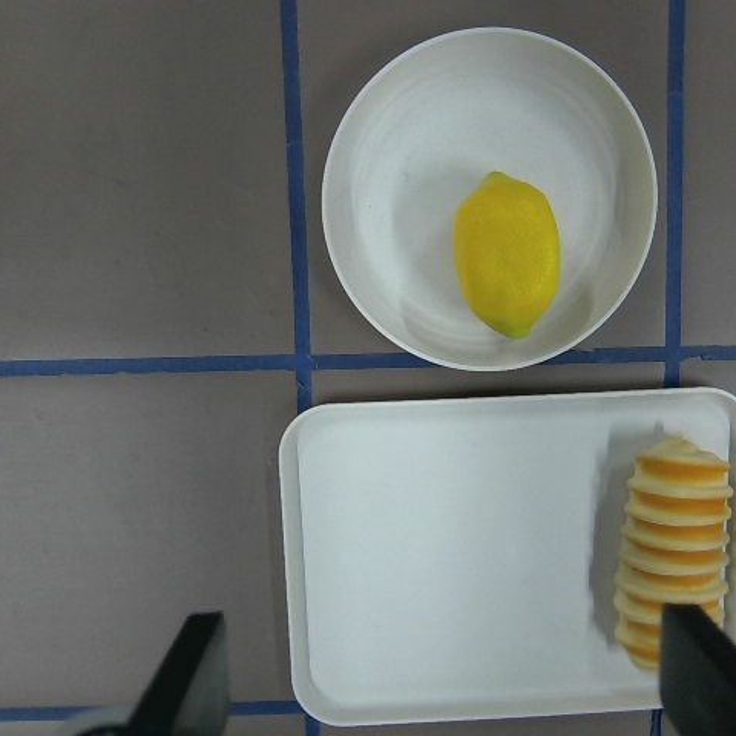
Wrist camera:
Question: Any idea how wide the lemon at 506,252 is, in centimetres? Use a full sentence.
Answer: For the lemon at 506,252, the width is 5.9 centimetres.

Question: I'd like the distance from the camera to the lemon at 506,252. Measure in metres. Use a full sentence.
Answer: Relative to the camera, the lemon at 506,252 sits at a depth of 0.388 metres.

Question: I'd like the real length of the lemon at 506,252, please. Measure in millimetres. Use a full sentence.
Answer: In real life, the lemon at 506,252 is about 91 millimetres long.

